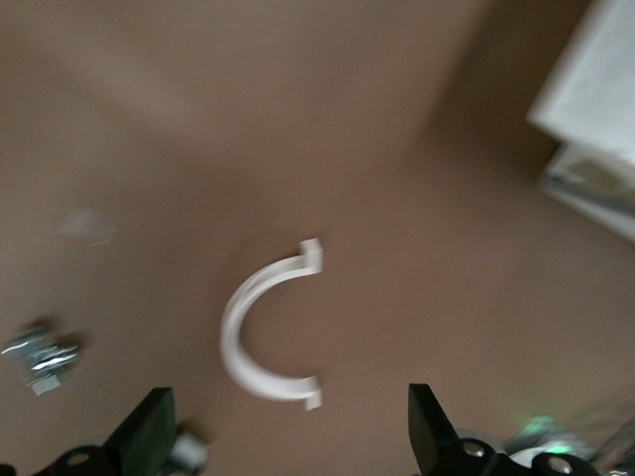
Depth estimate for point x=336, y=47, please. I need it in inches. The depth is 12.7 in.
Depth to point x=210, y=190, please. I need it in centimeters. Point x=210, y=190 sits about 34.1 cm away.
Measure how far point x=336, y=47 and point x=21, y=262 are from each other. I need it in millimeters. Somewhere around 314 mm.
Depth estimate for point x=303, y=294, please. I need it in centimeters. Close to 40.3 cm.
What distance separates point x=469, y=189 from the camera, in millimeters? 403 mm.
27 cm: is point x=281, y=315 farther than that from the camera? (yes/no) Yes.
